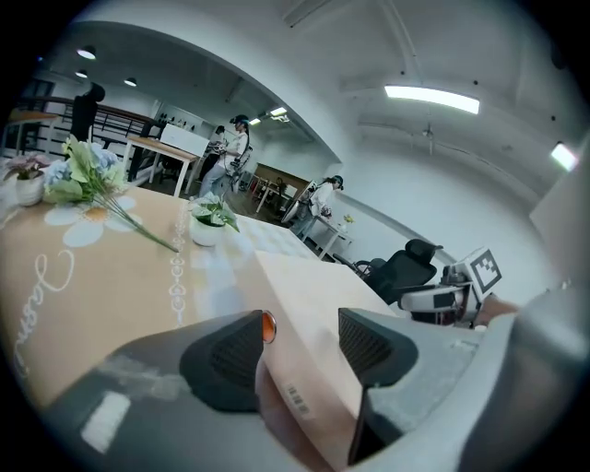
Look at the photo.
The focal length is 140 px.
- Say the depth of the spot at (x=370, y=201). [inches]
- 101.5 inches
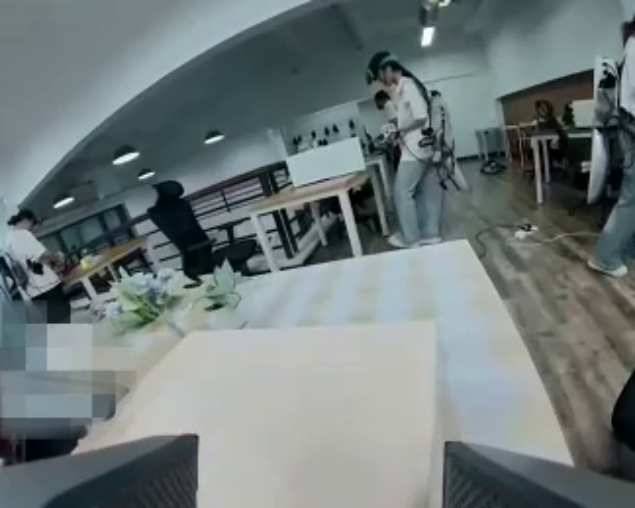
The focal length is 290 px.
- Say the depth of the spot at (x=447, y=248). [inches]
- 17.7 inches
